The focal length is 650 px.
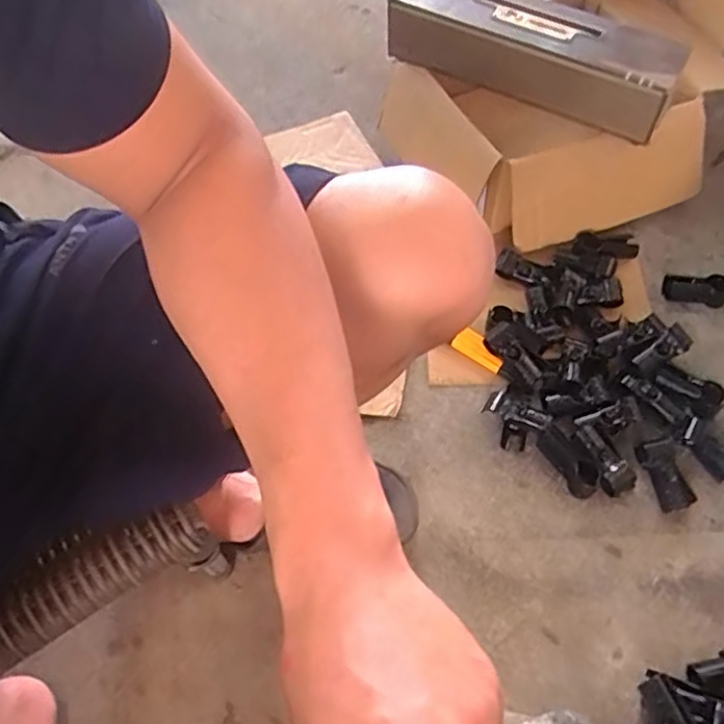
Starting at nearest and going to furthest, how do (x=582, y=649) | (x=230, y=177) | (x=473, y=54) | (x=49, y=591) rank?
(x=230, y=177), (x=49, y=591), (x=582, y=649), (x=473, y=54)

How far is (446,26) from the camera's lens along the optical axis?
0.85 metres

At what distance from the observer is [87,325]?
0.43 metres

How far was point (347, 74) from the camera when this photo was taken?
44.18 inches

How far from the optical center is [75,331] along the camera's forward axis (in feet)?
1.43

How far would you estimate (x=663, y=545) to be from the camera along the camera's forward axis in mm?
687

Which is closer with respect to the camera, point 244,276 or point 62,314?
point 244,276

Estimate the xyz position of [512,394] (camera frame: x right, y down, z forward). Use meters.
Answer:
(0.182, 0.039, 0.775)

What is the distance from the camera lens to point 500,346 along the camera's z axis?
2.521 ft

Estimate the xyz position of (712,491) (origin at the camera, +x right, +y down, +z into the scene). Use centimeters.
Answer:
(39.2, 14.5, 70.8)

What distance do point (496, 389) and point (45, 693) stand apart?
538 mm

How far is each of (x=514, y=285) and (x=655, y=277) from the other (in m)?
0.20

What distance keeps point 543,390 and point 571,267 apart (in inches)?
7.37

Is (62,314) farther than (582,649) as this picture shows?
No

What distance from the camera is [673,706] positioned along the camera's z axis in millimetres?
579

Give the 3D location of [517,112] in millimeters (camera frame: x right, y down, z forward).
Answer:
(214, -342, 873)

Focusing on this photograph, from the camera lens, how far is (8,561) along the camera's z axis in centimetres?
43.7

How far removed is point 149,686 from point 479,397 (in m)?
0.45

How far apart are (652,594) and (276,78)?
106.6 centimetres

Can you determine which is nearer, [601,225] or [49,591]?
[49,591]

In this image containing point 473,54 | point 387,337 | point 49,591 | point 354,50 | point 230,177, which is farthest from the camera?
point 354,50

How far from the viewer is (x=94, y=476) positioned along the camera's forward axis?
451 millimetres

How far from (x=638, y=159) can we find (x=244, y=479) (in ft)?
2.08
